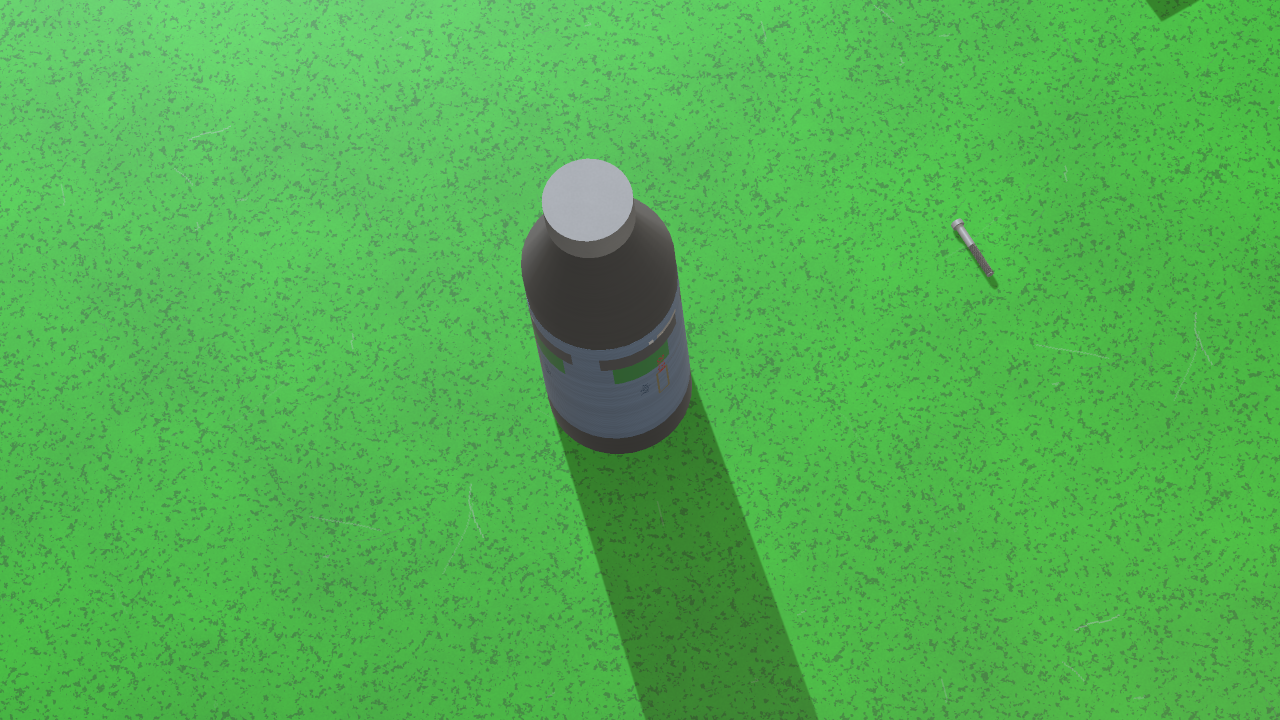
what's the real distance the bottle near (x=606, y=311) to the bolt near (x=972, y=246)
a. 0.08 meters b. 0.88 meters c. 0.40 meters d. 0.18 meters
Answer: d. 0.18 meters
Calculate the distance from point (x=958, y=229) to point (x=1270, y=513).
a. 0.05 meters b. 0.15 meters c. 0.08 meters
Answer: b. 0.15 meters
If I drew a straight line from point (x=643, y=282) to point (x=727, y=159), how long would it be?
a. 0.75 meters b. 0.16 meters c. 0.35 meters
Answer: b. 0.16 meters
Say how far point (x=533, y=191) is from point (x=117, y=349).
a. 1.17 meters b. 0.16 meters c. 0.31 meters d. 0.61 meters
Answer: b. 0.16 meters
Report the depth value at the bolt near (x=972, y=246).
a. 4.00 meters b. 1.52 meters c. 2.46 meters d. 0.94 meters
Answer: b. 1.52 meters
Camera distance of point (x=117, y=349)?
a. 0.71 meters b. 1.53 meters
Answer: b. 1.53 meters
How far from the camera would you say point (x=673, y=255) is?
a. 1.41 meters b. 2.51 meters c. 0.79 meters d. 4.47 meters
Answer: a. 1.41 meters
